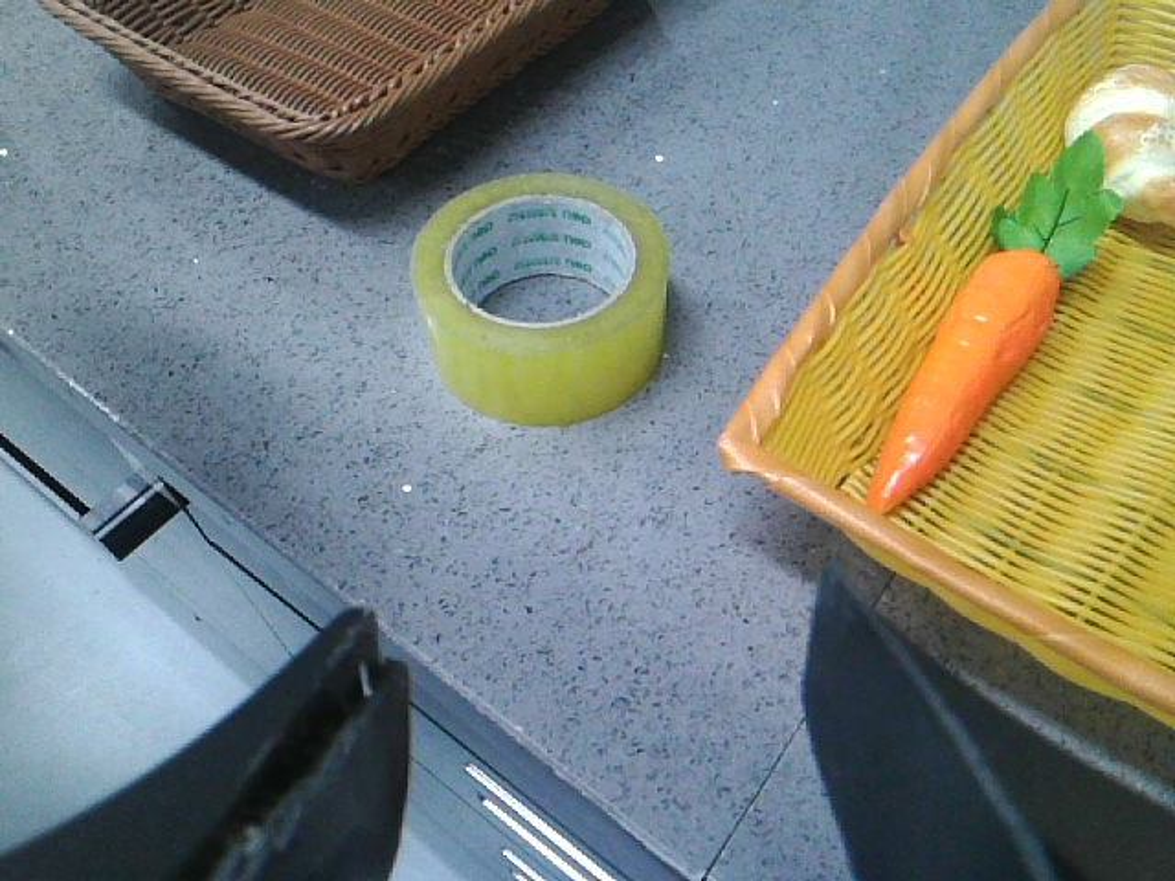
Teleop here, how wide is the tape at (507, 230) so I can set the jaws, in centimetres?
Something like 10.2 centimetres.

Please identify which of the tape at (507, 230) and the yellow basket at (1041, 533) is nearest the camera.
The yellow basket is closest.

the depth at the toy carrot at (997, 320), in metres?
Around 0.365 metres.

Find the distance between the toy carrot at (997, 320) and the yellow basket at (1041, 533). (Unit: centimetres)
I'd say 8.5 centimetres.

